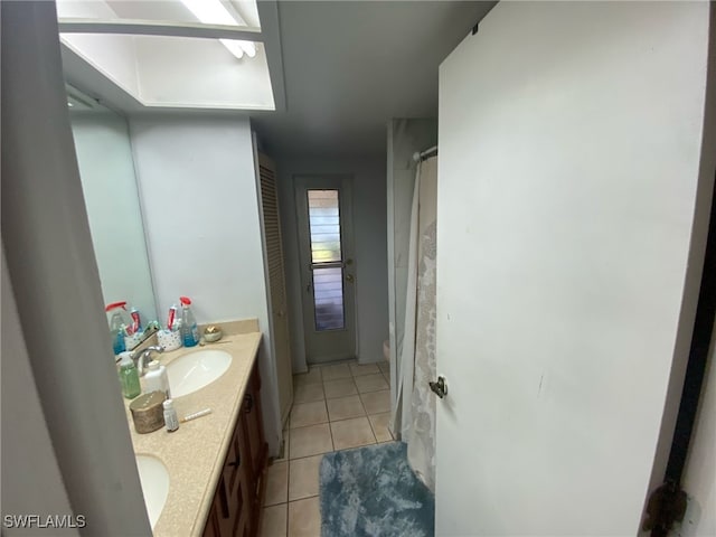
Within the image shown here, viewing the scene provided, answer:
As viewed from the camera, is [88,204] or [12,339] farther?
[88,204]

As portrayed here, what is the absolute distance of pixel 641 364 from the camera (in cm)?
44

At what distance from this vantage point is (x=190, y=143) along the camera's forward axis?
1.52m

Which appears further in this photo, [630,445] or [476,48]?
[476,48]

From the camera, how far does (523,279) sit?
0.66 meters

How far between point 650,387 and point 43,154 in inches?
30.9

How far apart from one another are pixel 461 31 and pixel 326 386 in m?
2.65

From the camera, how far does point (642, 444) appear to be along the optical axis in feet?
1.47

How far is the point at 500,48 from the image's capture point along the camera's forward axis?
0.67m

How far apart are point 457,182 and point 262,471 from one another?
183cm

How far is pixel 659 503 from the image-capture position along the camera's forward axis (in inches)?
17.8

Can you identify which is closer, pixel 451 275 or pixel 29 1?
pixel 29 1

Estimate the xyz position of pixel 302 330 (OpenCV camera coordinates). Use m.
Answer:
(-0.55, 0.62, 2.87)

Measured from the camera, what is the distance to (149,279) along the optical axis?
62.3 inches

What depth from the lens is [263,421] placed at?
184cm

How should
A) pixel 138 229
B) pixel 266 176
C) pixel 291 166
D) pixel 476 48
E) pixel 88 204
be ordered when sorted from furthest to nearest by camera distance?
pixel 291 166, pixel 266 176, pixel 138 229, pixel 88 204, pixel 476 48

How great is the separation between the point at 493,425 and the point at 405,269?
3.80ft

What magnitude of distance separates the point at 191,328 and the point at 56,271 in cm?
152

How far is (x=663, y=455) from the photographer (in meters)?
0.44

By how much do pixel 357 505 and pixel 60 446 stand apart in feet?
5.61

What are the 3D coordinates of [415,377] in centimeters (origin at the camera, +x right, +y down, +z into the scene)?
(34, 64, 169)

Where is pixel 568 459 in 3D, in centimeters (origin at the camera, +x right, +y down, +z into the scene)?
(42, 38, 58)

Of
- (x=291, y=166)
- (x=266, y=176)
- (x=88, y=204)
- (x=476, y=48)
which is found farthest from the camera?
(x=291, y=166)
